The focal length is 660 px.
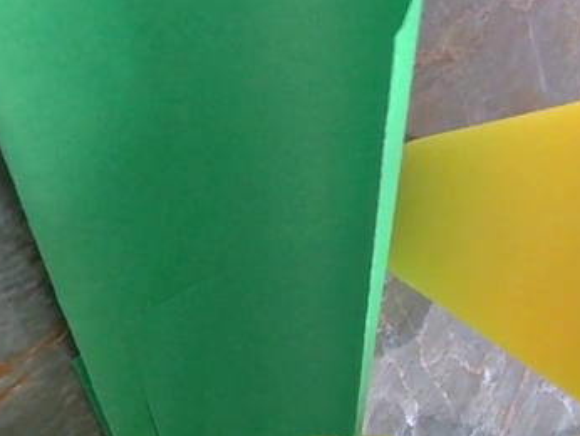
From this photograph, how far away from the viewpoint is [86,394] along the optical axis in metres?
0.086

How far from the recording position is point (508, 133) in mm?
70

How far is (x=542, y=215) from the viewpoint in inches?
2.60

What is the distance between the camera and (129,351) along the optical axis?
0.088m

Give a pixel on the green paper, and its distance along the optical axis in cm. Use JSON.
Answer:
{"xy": [198, 126], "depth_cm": 8.9}

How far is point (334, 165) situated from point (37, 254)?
0.131 ft

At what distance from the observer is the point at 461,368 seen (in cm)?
15.8

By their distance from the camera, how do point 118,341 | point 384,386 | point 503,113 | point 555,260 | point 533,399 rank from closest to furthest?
point 555,260 < point 118,341 < point 384,386 < point 503,113 < point 533,399

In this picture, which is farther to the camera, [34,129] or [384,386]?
[384,386]

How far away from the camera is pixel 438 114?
145 millimetres

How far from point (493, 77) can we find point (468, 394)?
80 mm

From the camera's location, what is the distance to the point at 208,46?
0.088m

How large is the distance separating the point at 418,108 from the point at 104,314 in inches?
3.24

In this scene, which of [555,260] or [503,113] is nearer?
[555,260]

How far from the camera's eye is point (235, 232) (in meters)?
0.094

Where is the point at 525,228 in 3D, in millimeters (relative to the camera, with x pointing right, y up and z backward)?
(25, -1, -67)

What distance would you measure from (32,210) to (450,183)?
49 mm

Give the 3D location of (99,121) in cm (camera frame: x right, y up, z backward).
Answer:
(-2.3, 1.2, -8.2)
